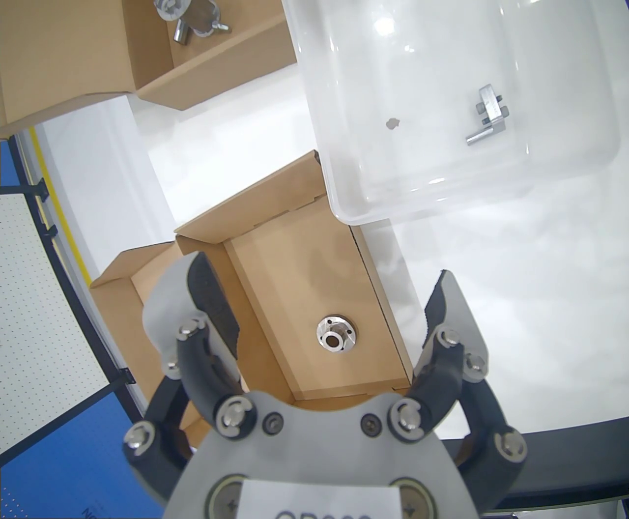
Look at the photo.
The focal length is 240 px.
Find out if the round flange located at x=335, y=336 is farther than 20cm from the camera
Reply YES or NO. YES
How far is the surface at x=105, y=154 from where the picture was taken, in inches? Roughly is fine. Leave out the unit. 41
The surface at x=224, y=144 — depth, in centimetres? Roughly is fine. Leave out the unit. 31
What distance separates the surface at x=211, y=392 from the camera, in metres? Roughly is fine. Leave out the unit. 0.07
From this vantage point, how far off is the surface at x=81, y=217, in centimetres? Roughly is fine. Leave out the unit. 121
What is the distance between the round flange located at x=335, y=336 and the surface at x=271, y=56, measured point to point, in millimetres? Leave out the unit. 331
